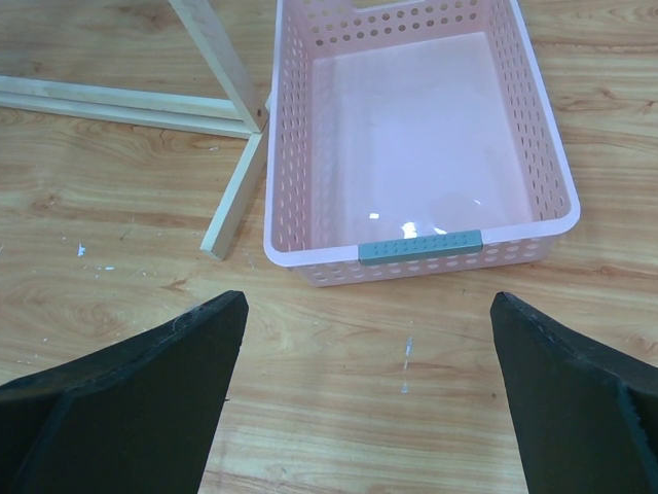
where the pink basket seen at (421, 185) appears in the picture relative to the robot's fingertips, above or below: Above
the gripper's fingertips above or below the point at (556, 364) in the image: Above
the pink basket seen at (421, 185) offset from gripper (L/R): Right by 3.7 centimetres
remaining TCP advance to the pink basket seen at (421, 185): 21.6 centimetres
